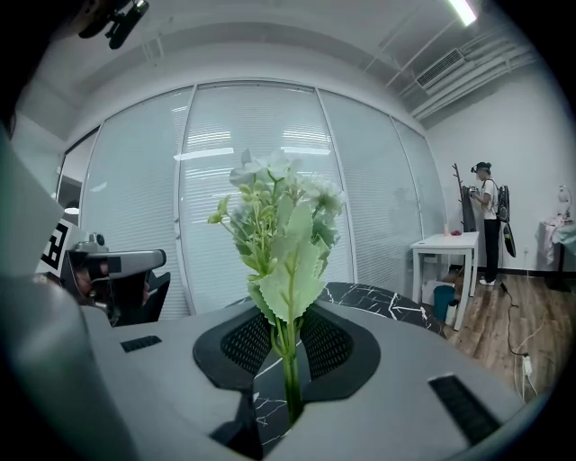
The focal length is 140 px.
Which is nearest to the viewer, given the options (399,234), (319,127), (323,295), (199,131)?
(323,295)

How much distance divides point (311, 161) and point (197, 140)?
2.526 feet

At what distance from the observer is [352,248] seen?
91.0 centimetres

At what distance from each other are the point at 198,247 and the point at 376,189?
1.345 metres

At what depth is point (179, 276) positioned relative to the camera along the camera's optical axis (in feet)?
1.972

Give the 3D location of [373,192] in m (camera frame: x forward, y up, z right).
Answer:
(0.986, 0.311, 0.688)

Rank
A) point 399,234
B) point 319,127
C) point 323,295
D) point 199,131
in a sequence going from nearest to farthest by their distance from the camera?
point 323,295 < point 199,131 < point 319,127 < point 399,234

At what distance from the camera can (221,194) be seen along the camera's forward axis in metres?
0.712

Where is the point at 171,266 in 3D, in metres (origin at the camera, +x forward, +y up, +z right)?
(0.595, -0.202, -0.643)

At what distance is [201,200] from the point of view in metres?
0.677

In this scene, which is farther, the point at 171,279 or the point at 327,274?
the point at 327,274

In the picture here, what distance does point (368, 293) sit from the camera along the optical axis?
1.644 feet

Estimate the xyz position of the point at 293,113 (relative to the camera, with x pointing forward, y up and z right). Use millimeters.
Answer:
(857, 895, 39)

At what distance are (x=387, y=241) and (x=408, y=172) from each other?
2.884 ft

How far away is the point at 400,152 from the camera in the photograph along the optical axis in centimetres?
112.6

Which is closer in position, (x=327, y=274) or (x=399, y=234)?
(x=327, y=274)

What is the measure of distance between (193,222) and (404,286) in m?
1.857

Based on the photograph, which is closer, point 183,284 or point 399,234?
point 183,284

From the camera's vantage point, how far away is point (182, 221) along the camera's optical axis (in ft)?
2.079

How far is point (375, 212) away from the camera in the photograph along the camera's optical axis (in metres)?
0.984

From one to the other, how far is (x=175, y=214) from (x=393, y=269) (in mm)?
1683

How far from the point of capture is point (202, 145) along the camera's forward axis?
2.231 feet

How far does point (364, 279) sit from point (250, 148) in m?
1.242
